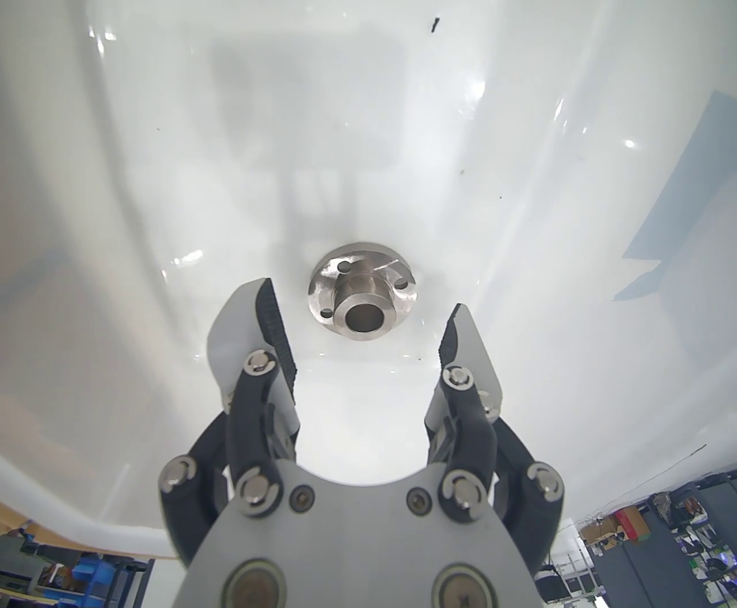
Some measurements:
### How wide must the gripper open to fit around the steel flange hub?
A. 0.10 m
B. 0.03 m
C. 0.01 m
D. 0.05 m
D

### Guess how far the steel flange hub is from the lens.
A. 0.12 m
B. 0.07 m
A

